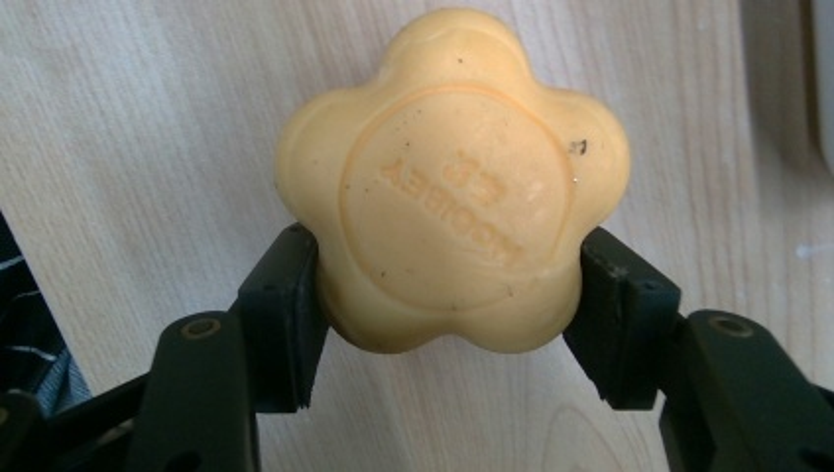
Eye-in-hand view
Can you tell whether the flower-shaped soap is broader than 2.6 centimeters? Yes.
